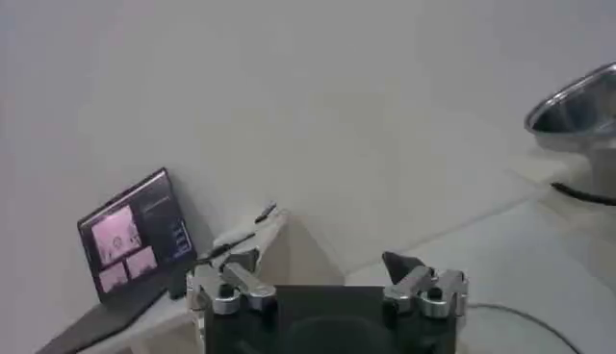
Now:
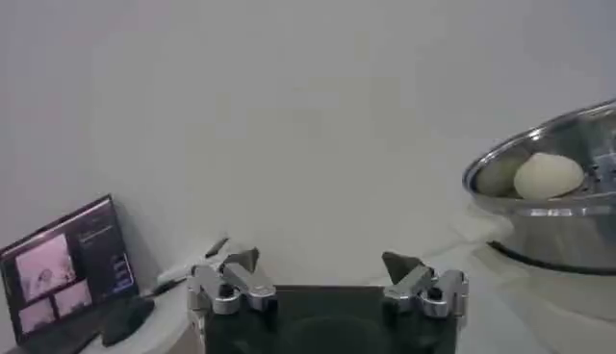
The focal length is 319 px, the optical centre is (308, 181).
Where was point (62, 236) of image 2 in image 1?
[127, 207]
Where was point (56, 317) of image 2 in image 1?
[129, 278]
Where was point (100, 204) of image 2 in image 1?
[157, 176]
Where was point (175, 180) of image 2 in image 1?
[223, 150]
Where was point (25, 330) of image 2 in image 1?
[105, 289]
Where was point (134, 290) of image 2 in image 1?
[192, 254]
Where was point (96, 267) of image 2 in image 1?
[158, 235]
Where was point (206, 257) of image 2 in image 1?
[256, 222]
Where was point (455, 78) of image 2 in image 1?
[513, 19]
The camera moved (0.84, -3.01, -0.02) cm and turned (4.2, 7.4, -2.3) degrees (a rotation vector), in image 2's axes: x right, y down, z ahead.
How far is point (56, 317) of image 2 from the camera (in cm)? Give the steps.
Match in image 1: (129, 278)
Lens distortion: small
Without the rotation = (129, 278) rotated by (-4.2, -7.4, 2.3) degrees = (60, 305)
Shift in y = 305 - 317 = -12 px
Pixels from centre = 305 - 181 = 124 px
Depth = (focal length × move down - pixels from centre × move ahead) / shift = (319 × (-3.01) - 124 × (-0.02)) / (-12) = (-960.19 - (-2.48)) / (-12) = -957.71 / (-12) = 79.8 cm
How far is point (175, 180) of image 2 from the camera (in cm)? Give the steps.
Match in image 1: (223, 150)
Lens distortion: small
Without the rotation = (223, 150) rotated by (-4.2, -7.4, 2.3) degrees = (179, 168)
Shift in y = 168 - 180 = -12 px
Pixels from centre = 168 - 181 = -13 px
Depth = (focal length × move down - pixels from centre × move ahead) / shift = (319 × (-3.01) - (-13) × (-0.02)) / (-12) = (-960.19 - 0.26) / (-12) = -960.45 / (-12) = 80.0 cm
